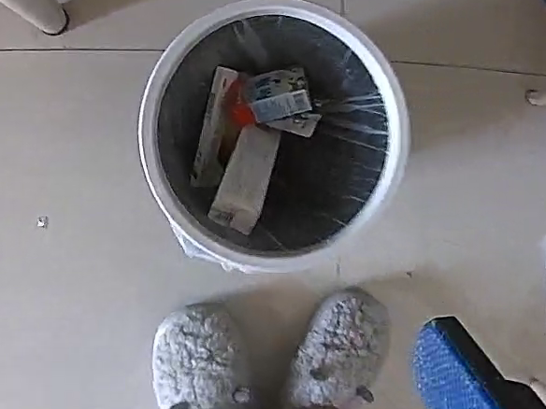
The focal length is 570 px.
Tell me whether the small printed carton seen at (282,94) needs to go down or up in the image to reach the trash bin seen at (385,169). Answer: down
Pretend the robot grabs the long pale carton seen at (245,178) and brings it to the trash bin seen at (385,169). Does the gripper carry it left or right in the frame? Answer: right
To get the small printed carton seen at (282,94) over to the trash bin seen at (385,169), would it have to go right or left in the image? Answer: right
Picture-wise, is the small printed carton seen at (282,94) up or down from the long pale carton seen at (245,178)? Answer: up
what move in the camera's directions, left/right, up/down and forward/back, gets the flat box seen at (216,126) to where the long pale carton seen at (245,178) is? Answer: right 2.6 cm; down 5.9 cm; back 8.5 cm
